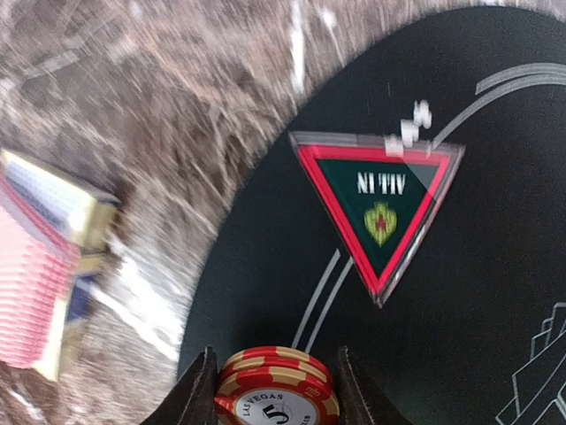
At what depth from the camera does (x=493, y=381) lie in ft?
0.347

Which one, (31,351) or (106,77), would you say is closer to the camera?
(31,351)

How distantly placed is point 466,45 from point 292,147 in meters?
0.105

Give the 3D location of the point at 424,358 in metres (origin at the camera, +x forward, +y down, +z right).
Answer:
(0.108, 0.062, 0.063)

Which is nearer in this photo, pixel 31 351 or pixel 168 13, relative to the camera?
pixel 31 351

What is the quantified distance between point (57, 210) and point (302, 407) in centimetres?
11.4

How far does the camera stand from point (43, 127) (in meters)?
0.123

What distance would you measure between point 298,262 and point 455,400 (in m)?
0.104

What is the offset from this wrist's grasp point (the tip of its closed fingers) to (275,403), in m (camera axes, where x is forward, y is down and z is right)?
(-0.015, 0.005, 0.000)

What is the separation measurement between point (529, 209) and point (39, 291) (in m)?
0.212

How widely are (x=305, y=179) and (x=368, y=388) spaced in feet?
0.248

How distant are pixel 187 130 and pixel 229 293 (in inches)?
2.68

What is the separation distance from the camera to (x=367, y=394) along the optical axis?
6.6 centimetres

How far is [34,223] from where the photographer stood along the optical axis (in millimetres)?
91

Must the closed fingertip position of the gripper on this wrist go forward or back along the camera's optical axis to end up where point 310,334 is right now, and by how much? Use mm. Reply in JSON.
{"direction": "forward", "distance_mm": 18}

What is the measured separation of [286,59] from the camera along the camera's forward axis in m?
0.119

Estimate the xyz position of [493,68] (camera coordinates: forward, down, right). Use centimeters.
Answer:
(11.2, -7.2, 10.9)

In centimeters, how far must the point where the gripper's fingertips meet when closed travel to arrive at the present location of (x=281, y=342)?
1.8

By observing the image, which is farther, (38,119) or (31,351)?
(38,119)

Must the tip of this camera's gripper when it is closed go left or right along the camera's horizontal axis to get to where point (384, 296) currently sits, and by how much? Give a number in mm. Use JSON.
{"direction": "right", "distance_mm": 42}

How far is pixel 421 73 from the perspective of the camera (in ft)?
0.372

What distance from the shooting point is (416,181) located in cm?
10.8

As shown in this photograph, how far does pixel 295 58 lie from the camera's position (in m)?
0.118

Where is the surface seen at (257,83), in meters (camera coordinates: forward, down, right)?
(0.119, -0.054, -0.007)

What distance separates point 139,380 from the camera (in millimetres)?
116
